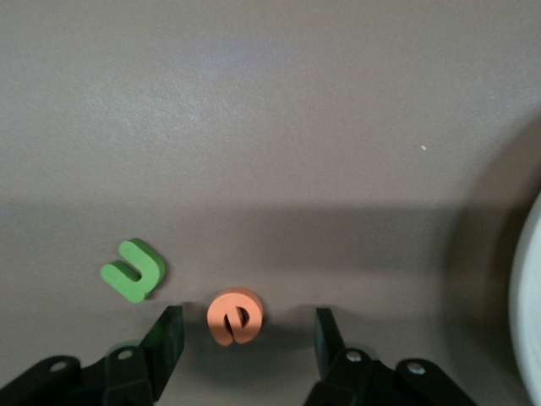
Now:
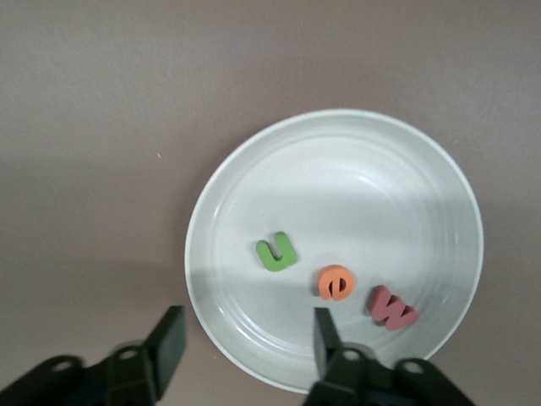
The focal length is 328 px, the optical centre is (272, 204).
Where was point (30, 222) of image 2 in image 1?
[223, 264]
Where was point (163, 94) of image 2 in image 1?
[425, 57]
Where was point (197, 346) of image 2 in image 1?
out of view
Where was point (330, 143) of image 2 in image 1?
out of view
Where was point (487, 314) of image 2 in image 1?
out of view
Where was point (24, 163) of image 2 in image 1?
[217, 177]
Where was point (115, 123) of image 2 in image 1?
[353, 106]
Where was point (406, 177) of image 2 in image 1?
out of view
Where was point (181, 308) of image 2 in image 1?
on the gripper
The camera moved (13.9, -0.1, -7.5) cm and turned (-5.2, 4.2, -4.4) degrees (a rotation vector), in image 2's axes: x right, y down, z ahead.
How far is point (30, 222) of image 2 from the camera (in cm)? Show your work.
In image 1: (223, 264)
Lens distortion: small
Corrected for the turn = (223, 264) rotated by (5.2, -4.2, 4.4) degrees = (195, 229)
Parallax in x = 195 - 30 = 165 px
Pixels from centre = 195 - 272 = -77 px
Depth = (focal length * move right - pixels from centre * move ahead) / parallax = (328 * 13.9 - (-77) * (-7.5)) / 165 = (4559.2 - 577.5) / 165 = 3981.7 / 165 = 24.1 cm
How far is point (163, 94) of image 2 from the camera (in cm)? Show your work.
In image 1: (425, 57)
Lens distortion: small
Corrected for the turn = (425, 57) rotated by (5.2, -4.2, 4.4) degrees = (415, 37)
Parallax in x = 415 - 163 = 252 px
Pixels from centre = 415 - 272 = 143 px
Depth = (focal length * move right - pixels from centre * move ahead) / parallax = (328 * 13.9 - 143 * (-7.5)) / 252 = (4559.2 - (-1072.5)) / 252 = 5631.7 / 252 = 22.3 cm
